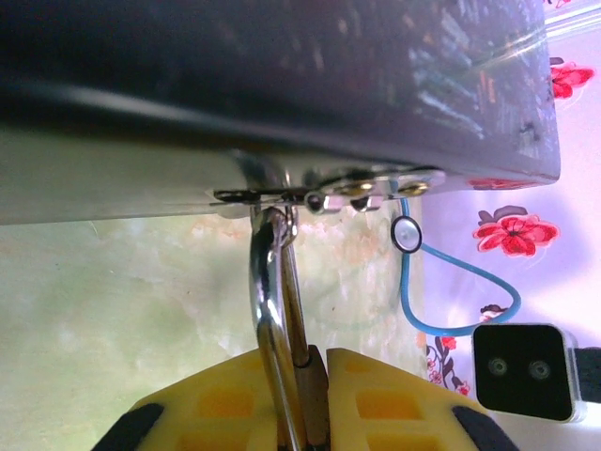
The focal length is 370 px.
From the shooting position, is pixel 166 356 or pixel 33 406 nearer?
pixel 33 406

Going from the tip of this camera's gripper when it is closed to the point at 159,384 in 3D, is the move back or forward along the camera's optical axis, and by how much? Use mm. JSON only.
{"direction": "forward", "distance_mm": 39}

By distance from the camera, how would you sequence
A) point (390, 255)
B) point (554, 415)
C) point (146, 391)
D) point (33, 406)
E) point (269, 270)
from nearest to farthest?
point (269, 270) < point (33, 406) < point (146, 391) < point (554, 415) < point (390, 255)

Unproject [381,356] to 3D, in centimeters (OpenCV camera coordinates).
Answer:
(8.0, 13.0, 36.3)

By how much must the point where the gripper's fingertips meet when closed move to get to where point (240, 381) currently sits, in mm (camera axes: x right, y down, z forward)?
(-13, 0, -24)

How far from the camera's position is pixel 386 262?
407 mm

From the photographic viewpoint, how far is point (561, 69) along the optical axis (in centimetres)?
63.2

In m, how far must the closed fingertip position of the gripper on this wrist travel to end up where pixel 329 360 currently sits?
0.015

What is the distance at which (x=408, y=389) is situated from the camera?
2.74 inches

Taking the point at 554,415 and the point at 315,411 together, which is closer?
the point at 315,411

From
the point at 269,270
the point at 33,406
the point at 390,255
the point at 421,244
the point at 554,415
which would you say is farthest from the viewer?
the point at 421,244

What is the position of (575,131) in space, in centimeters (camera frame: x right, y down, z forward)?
(45.0, -15.4, 59.9)

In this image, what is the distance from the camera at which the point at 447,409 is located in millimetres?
61

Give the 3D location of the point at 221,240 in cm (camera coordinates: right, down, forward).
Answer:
(-3.7, 0.7, 17.2)

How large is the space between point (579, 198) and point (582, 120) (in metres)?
0.134

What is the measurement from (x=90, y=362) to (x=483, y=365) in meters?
0.173

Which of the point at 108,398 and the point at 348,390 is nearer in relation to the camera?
the point at 348,390

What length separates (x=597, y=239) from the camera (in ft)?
1.799

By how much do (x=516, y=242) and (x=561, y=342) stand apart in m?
0.492

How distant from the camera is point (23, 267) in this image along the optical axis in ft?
0.327

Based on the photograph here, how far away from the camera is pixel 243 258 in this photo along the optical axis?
185 mm

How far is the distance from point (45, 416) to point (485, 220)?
65.8 cm

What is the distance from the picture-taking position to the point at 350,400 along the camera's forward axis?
0.211 feet

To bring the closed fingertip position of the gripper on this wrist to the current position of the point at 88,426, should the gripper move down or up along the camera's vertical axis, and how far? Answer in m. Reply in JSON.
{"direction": "down", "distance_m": 0.031}

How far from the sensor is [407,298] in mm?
434

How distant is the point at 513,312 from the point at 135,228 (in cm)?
40.0
